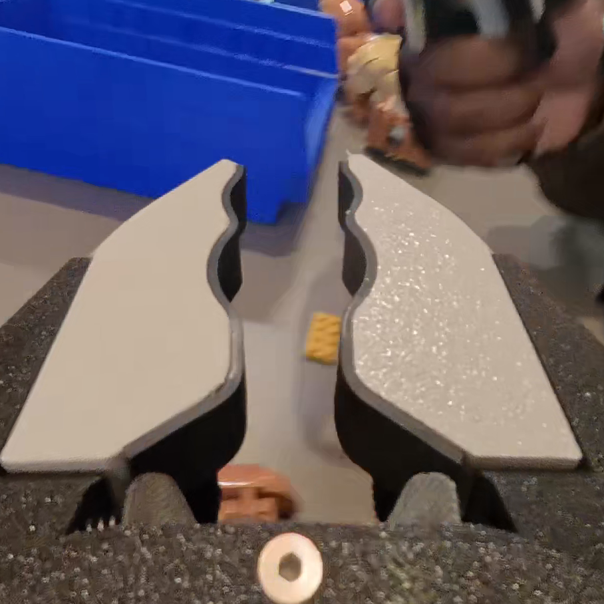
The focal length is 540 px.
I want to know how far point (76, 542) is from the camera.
approx. 57mm

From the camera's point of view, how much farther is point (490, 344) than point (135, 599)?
approx. 27mm

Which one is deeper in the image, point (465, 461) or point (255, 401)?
point (255, 401)

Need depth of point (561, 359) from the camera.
approx. 78mm

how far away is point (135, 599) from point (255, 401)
approx. 211mm

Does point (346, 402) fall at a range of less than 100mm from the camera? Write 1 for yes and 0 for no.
1

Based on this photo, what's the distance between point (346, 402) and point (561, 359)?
approx. 31mm

